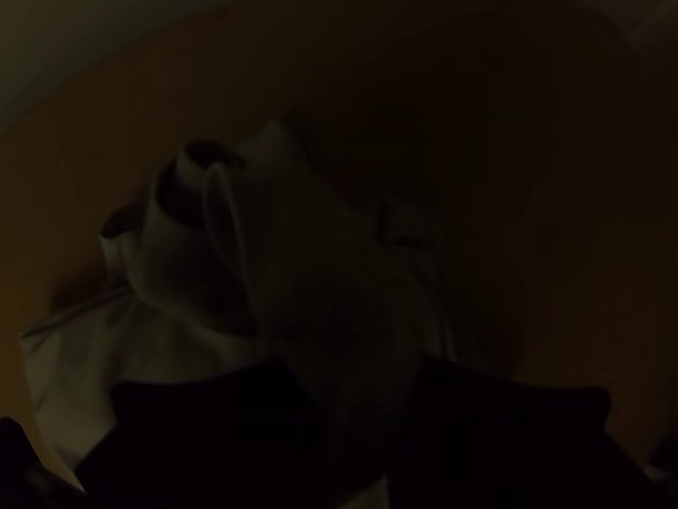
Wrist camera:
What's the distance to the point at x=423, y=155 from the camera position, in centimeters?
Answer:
22.0 centimeters
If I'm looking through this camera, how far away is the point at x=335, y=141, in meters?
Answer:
0.217 meters
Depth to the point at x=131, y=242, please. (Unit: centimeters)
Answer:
14.6 centimeters
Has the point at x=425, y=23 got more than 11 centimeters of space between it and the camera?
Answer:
Yes
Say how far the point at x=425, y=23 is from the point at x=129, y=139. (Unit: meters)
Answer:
0.276 meters
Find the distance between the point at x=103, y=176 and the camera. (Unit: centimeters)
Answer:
20.2 centimeters
